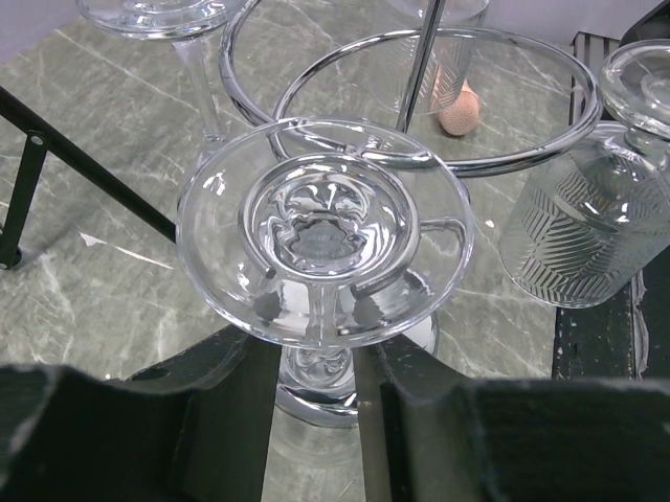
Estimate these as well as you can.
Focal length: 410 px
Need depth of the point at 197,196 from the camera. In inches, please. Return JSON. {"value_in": 3.9}
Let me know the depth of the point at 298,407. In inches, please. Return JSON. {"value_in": 11.6}
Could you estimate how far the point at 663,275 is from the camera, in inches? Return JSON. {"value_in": 15.3}
